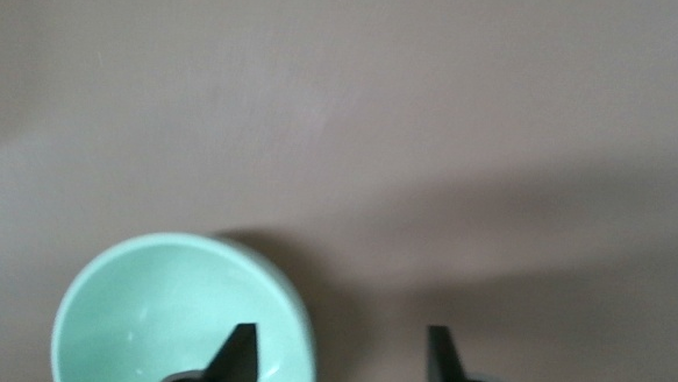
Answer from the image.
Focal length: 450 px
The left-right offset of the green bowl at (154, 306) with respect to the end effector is 0.118 m left.
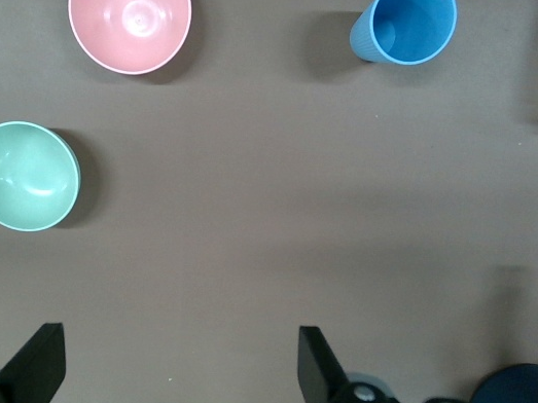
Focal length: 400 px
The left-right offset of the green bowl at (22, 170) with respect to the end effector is 0.234 m left.
